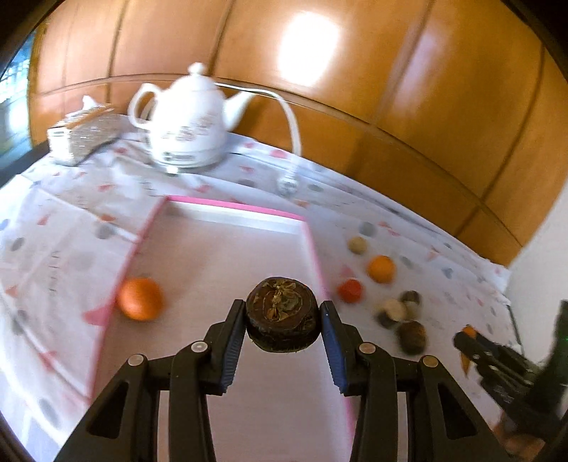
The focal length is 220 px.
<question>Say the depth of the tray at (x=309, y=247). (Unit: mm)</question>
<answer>250 mm or so.</answer>
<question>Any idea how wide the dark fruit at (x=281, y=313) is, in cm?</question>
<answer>I'd estimate 4 cm.</answer>
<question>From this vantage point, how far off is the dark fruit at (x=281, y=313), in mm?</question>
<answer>The dark fruit at (x=281, y=313) sits about 104 mm away.</answer>
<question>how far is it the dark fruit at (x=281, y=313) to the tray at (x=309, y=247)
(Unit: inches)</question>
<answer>~6 in</answer>
